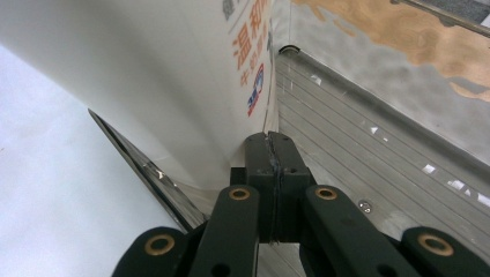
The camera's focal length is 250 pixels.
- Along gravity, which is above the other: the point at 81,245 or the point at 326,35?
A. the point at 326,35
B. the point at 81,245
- A
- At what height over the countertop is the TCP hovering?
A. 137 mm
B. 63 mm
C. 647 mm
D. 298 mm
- B
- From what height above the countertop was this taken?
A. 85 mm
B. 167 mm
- B
